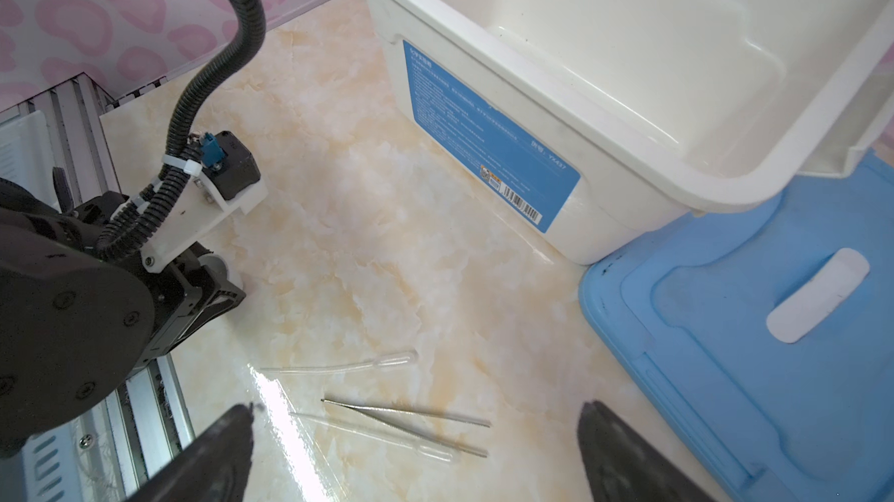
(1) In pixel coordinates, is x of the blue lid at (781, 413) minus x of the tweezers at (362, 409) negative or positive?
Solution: Positive
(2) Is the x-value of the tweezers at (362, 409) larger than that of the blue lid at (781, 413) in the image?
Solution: No
